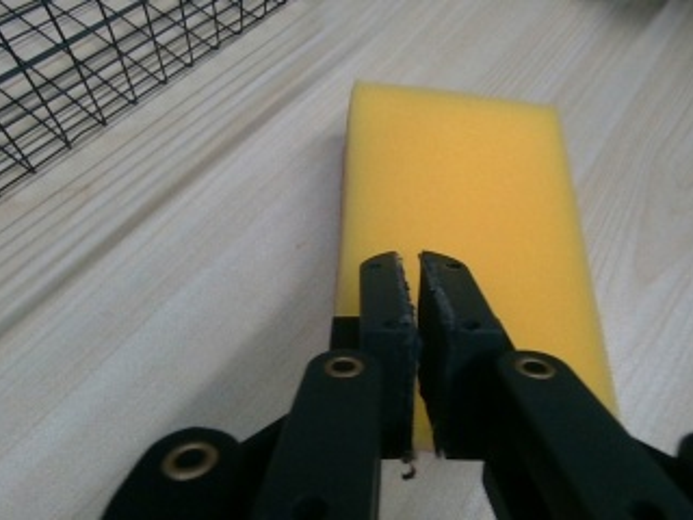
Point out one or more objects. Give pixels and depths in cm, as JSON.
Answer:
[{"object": "yellow sponge", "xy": [466, 206], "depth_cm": 12.6}]

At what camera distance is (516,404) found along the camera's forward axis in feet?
0.200

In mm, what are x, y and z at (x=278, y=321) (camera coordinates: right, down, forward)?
(-21, 19, 147)

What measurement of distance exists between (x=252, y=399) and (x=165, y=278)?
0.047m

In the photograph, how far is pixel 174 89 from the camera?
179 millimetres

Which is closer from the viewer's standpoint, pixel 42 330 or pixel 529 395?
pixel 529 395

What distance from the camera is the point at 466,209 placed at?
0.126m

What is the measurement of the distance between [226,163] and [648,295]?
0.158 metres

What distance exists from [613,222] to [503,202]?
0.075 m

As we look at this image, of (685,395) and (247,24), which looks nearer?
(685,395)

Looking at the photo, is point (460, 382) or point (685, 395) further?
point (685, 395)

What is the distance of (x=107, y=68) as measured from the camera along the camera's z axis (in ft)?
0.590

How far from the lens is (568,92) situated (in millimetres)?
201

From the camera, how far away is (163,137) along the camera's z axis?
0.558ft

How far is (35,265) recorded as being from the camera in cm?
14.6

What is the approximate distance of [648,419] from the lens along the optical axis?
0.145m

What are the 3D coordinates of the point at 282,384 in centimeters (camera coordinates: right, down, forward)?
(-1.9, 3.7, 13.9)

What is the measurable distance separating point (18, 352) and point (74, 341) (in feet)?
0.048
